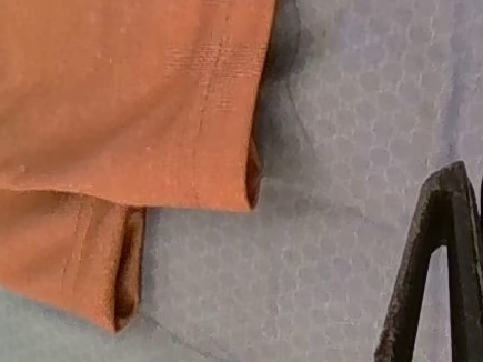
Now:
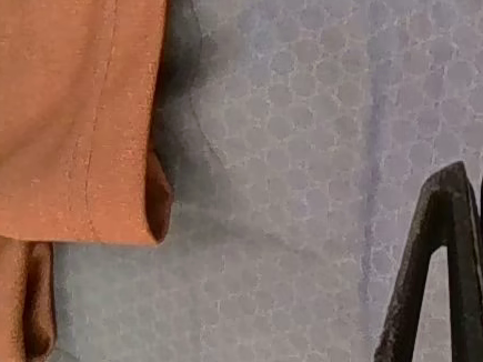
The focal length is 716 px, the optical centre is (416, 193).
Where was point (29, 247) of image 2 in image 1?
[128, 214]
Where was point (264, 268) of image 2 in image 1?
[344, 237]
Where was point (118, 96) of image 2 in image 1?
[226, 77]
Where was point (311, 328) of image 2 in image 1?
[383, 292]
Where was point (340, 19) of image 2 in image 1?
[428, 16]
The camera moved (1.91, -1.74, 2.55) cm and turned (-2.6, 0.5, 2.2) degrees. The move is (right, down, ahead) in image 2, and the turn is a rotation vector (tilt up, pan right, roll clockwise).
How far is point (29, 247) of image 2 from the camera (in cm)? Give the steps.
Match in image 1: (128, 214)
Lens distortion: small
Without the rotation = (128, 214) rotated by (2.6, -0.5, -2.2) degrees = (121, 193)
Parallax in x = 121 − 29 = 92 px
Pixels from centre = 121 − 416 = -295 px
Depth = (focal length × move right − pixels from centre × move ahead) ÷ parallax = (716 × 1.91 − (-295) × 2.55) ÷ 92 = (1367.56 − (-752.25)) ÷ 92 = 2119.81 ÷ 92 = 23.0 cm
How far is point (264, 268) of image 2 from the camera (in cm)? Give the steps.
Match in image 1: (344, 237)
Lens distortion: small
Without the rotation = (344, 237) rotated by (2.6, -0.5, -2.2) degrees = (339, 207)
Parallax in x = 339 − 264 = 75 px
Pixels from centre = 339 − 416 = -77 px
Depth = (focal length × move right − pixels from centre × move ahead) ÷ parallax = (716 × 1.91 − (-77) × 2.55) ÷ 75 = (1367.56 − (-196.35)) ÷ 75 = 1563.91 ÷ 75 = 20.9 cm
